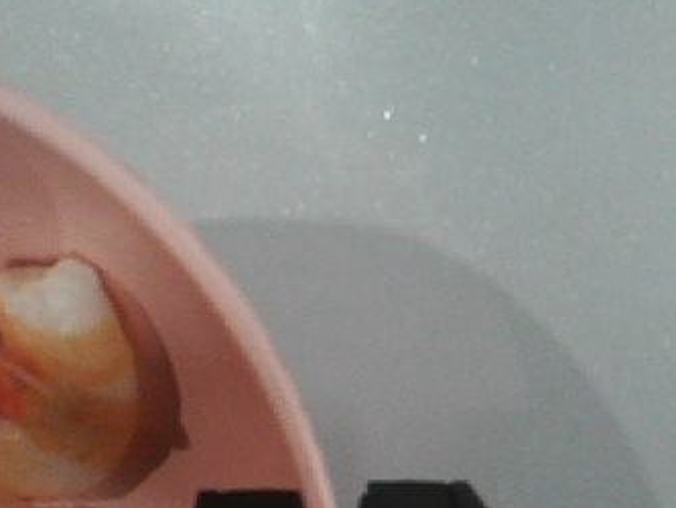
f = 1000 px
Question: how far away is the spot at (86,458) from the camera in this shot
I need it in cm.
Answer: It's about 15.1 cm away.

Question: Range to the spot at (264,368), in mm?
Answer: Roughly 128 mm.

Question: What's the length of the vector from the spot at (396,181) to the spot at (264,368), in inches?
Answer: Just about 1.3 in.

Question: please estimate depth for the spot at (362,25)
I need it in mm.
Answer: 142 mm.

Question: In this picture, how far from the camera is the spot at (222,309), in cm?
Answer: Approximately 13.4 cm.

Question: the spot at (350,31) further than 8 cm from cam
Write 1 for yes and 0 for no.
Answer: 1

